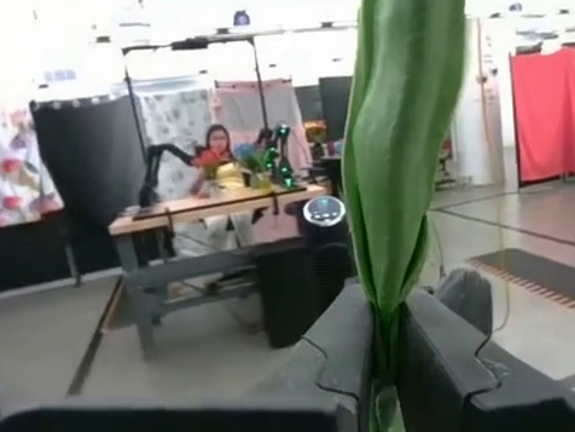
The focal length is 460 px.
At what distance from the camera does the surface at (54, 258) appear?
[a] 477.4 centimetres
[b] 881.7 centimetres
[a] 477.4 centimetres

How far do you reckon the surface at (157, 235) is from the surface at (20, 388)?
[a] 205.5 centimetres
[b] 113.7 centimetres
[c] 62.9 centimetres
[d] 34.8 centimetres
[b] 113.7 centimetres

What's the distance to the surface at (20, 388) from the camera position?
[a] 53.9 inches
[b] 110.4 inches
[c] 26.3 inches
[b] 110.4 inches

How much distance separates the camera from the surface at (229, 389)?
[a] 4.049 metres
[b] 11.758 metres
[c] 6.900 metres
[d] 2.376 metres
[d] 2.376 metres

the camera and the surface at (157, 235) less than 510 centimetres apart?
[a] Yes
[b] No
[a] Yes

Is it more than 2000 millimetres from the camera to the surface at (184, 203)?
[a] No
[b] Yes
[b] Yes

